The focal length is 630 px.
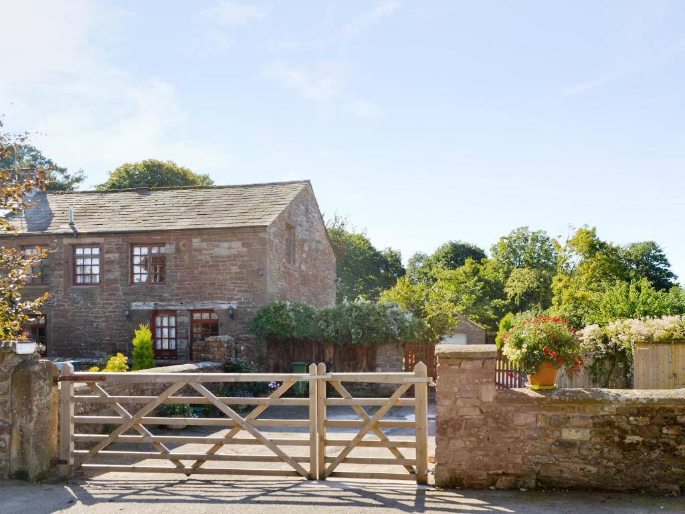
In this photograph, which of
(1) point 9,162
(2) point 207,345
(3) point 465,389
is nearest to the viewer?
(3) point 465,389

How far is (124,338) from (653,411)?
18.5 meters

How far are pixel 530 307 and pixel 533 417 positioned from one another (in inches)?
1512

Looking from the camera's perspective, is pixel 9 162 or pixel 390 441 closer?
pixel 390 441

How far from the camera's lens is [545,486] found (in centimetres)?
734

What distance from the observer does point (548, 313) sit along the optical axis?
25266mm

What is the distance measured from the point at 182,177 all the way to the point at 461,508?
136 feet

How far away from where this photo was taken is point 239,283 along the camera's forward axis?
2109 centimetres

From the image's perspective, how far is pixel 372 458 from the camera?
25.5ft

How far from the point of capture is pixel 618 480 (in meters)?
7.21

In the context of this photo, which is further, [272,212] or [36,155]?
[36,155]

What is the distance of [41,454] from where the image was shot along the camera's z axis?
8.28 meters

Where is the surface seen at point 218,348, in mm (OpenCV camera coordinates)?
(-3572, 2628, 18141)

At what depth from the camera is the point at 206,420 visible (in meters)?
7.96

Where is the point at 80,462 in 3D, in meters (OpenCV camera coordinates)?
(-3.48, 2.74, 8.38)

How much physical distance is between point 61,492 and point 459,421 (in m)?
4.89

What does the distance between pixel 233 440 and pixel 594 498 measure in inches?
172

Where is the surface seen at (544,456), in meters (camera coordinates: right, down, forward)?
(2.36, 2.33, 7.35)

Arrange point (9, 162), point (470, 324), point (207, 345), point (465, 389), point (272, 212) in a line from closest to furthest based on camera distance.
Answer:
point (465, 389) < point (207, 345) < point (272, 212) < point (470, 324) < point (9, 162)

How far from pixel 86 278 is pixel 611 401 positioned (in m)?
19.6

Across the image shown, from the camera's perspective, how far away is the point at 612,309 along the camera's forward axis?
17.6 m

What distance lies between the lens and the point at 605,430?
285 inches

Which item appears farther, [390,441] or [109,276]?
[109,276]
